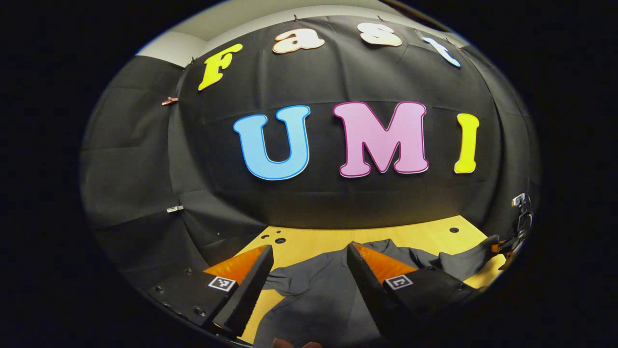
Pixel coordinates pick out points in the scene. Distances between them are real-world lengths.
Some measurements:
| range the spot at pixel [347, 120] to the spot at pixel [308, 260] | 60.5 cm |
| the spot at pixel [336, 107] z-depth | 49.2 cm |
| light wooden table pixel | [425, 234] |
